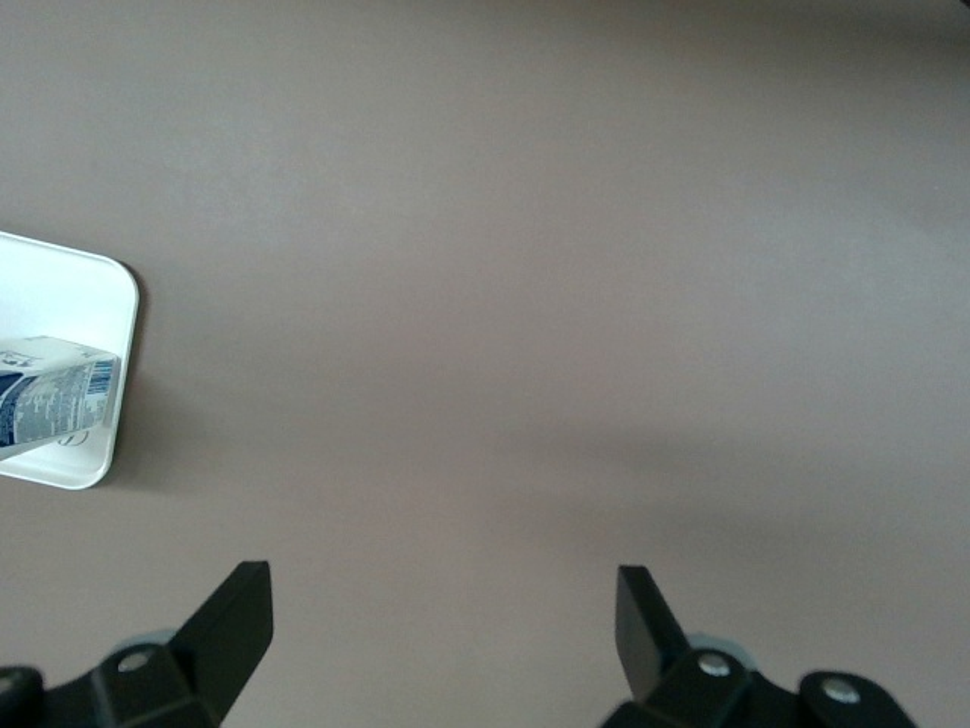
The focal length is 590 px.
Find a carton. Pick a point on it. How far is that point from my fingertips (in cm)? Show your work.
Where the fingertips would meet: pixel (450, 580), depth ~ 16.4 cm
Carton: pixel (55, 398), depth ~ 48.0 cm
Forward = object depth - fingertip depth = 48.0 - 16.4 = 31.6 cm
Right of the fingertips ~ -34.8 cm
Down from the fingertips ~ -3.3 cm
Straight-line distance = sqrt(forward**2 + right**2 + down**2) = sqrt(31.6**2 + (-34.8)**2 + (-3.3)**2) = 47.1 cm
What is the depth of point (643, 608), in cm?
12.4
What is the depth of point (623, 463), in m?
0.560
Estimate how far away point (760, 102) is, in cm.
51.8
